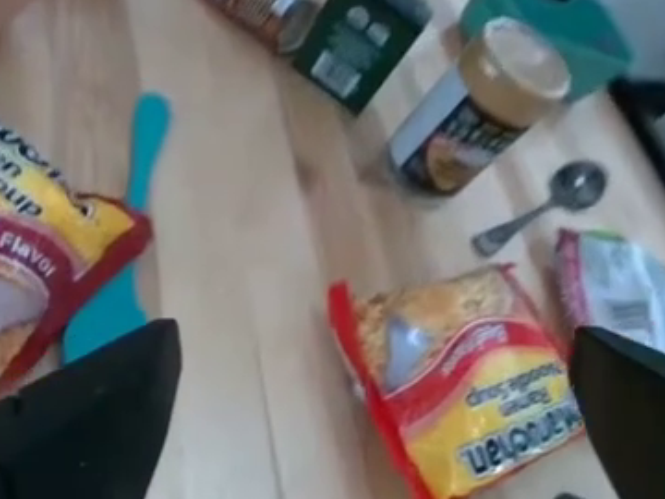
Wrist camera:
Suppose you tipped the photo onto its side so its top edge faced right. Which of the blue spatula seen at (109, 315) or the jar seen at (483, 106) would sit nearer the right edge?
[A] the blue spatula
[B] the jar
B
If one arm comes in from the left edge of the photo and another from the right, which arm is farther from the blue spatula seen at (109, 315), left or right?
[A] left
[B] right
B
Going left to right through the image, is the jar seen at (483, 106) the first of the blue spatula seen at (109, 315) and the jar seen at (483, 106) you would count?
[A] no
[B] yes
A
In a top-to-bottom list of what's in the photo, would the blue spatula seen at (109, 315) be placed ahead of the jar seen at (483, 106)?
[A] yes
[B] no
B
